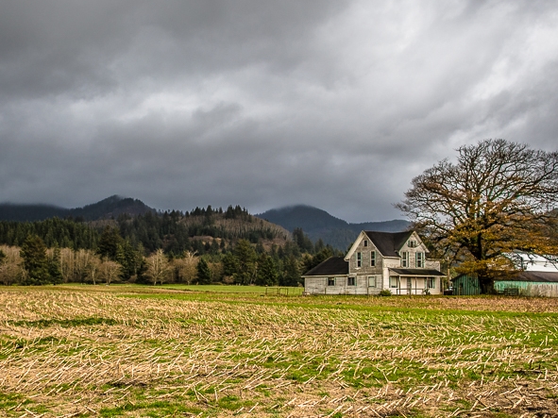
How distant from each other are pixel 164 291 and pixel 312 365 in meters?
56.8

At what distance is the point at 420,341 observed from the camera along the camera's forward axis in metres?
17.6

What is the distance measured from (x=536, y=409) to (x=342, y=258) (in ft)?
227

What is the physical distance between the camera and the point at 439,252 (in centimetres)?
5706

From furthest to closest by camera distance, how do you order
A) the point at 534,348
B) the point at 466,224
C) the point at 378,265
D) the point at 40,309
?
the point at 378,265
the point at 466,224
the point at 40,309
the point at 534,348

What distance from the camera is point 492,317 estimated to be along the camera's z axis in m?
27.6

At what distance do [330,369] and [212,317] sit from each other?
13333 millimetres

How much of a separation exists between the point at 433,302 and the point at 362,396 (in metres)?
33.4

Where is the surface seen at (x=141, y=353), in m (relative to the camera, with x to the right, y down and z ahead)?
(-3.84, 4.02, 13.68)

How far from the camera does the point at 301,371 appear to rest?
11810 mm

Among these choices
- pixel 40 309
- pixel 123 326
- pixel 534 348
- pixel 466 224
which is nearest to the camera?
pixel 534 348

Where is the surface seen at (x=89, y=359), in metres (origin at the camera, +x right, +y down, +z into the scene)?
(-4.86, 3.86, 12.44)

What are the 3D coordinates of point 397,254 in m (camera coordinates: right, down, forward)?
(14.15, 5.79, 66.42)

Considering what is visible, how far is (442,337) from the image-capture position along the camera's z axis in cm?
1886

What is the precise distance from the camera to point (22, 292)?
52484 mm

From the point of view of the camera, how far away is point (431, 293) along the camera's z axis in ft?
220

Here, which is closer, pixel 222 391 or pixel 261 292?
pixel 222 391

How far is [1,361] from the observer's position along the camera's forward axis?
11839mm

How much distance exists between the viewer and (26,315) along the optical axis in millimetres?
22960

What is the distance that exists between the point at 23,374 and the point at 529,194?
50485 millimetres

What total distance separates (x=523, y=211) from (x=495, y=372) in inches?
1683

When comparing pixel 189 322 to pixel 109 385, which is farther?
pixel 189 322

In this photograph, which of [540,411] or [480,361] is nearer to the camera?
[540,411]
